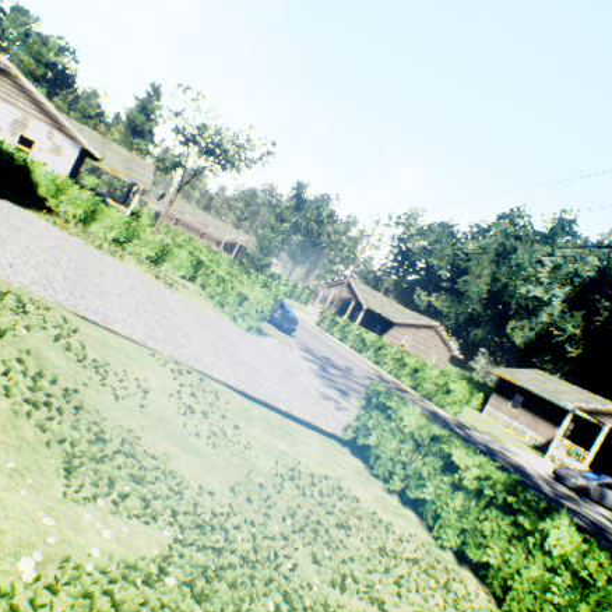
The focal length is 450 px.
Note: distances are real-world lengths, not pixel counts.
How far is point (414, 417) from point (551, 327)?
53816 mm

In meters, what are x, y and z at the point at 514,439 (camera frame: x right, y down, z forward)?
(17.37, 11.15, 38.16)

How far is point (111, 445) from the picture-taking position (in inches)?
201

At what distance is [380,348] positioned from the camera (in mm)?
39066

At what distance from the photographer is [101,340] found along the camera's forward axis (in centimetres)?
817

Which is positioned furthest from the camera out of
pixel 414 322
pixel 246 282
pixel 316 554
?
pixel 414 322

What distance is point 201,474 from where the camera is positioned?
19.0 feet

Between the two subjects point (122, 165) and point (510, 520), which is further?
point (122, 165)

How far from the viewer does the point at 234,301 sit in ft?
71.8

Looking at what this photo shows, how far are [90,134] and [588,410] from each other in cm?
4568

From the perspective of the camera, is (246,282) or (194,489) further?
(246,282)

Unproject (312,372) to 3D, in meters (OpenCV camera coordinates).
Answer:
(0.24, 2.88, 19.46)

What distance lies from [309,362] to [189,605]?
18347 millimetres

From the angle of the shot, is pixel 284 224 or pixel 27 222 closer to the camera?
pixel 27 222

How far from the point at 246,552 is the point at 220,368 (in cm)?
678

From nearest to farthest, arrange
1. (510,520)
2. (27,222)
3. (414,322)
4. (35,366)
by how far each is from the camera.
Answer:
(35,366)
(510,520)
(27,222)
(414,322)

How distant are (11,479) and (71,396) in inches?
71.3

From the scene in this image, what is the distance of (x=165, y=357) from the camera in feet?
30.3

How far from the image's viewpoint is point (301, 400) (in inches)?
535

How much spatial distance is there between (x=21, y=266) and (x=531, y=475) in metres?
24.0

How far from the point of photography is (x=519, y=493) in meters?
8.07

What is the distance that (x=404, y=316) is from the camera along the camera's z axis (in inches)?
2145

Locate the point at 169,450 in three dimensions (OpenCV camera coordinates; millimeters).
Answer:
(-1804, 1907, 5842)
